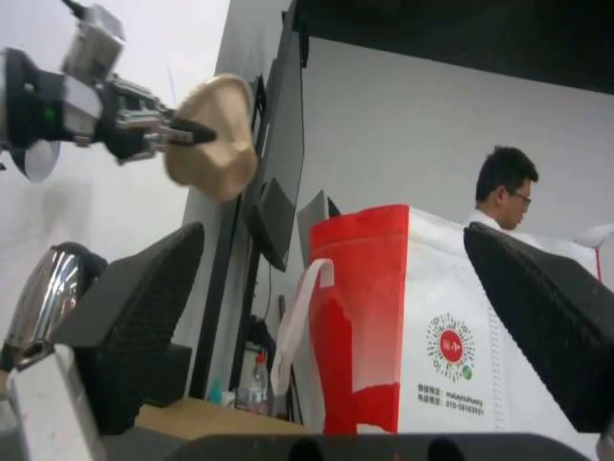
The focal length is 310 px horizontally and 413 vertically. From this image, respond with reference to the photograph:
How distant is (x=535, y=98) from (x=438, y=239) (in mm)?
3625

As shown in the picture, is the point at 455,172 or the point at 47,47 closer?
the point at 47,47

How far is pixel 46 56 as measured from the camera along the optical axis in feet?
3.436

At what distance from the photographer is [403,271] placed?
0.309 metres

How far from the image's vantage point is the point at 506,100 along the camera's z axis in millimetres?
3089

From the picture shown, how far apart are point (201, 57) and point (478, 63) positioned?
10.136 ft

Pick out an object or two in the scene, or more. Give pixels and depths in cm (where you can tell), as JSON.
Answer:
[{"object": "bowl", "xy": [214, 145]}, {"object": "bag", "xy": [410, 319], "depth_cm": 30.2}]

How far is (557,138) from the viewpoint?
9.779 feet

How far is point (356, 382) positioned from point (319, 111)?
3.076 meters

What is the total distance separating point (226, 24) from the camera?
1.067 m

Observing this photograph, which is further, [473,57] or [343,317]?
[473,57]

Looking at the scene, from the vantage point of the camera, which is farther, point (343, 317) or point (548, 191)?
point (548, 191)

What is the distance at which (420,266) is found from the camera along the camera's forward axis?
0.311m

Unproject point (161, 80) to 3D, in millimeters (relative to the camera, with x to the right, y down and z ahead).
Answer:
(-481, -376, 1017)

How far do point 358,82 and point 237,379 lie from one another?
8.587ft

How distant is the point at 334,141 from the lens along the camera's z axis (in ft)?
10.237

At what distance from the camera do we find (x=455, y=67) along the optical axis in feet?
10.472

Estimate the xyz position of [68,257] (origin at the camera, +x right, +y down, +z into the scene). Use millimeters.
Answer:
(-628, 46, 812)
